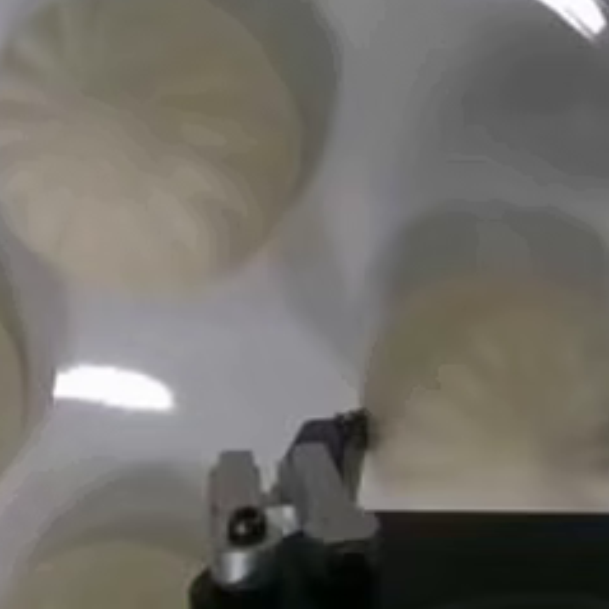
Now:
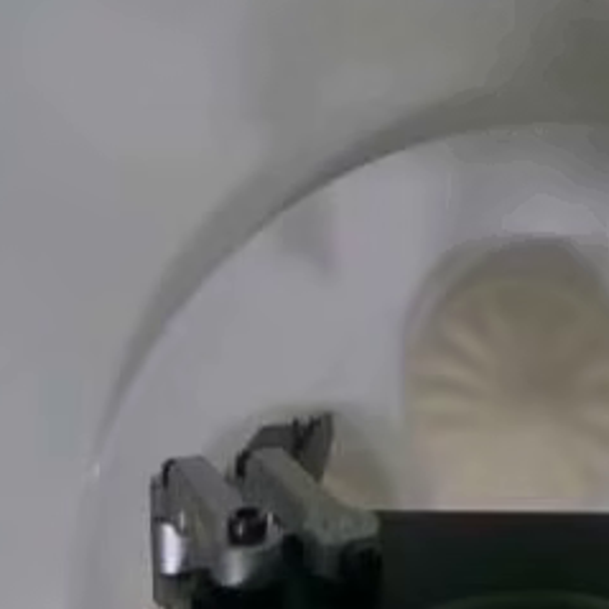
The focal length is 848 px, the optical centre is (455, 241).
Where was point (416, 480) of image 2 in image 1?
[40, 262]
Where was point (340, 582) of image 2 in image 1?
on the gripper
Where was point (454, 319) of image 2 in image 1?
[38, 38]
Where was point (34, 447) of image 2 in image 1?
out of view
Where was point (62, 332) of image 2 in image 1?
out of view
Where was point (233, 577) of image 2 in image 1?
on the gripper
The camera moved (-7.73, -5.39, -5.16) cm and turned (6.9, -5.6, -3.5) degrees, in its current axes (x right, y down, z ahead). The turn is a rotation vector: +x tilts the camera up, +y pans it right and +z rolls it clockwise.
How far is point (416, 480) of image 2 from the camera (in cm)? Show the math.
Match in image 1: (40, 262)
Lens distortion: small
Corrected for the turn = (40, 262) rotated by (-6.9, 5.6, 3.5) degrees = (132, 340)
Disparity in x = 132 − 416 = -284 px
Pixels from centre = 132 − 455 = -323 px
Depth = (focal length × move right − pixels from centre × move ahead) ÷ disparity = (848 × (-7.73) − (-323) × (-5.16)) ÷ (-284) = (-6555.04 − 1666.68) ÷ (-284) = -8221.72 ÷ (-284) = 28.9 cm
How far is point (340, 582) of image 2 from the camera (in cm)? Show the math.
Match in image 1: it moves with the camera, so can't triangulate
Estimated depth ≈ 14.4 cm
